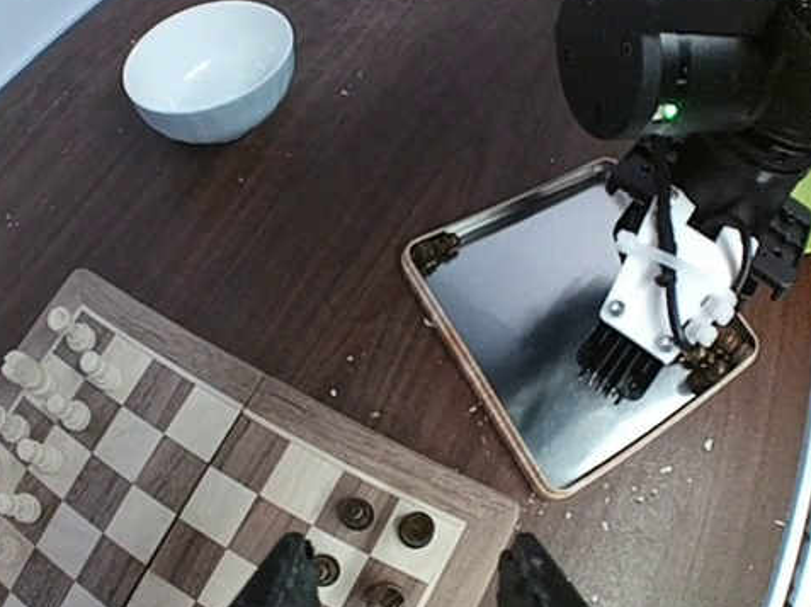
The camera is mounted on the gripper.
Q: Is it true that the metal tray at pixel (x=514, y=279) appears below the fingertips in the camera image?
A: No
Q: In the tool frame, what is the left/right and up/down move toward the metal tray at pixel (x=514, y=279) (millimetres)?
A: Right: 63 mm and down: 62 mm
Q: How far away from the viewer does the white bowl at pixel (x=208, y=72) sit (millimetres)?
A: 395 mm
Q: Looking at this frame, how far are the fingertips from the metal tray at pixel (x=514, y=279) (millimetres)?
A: 258 mm
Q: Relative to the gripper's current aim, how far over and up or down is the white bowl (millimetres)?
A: Left: 150 mm and up: 54 mm
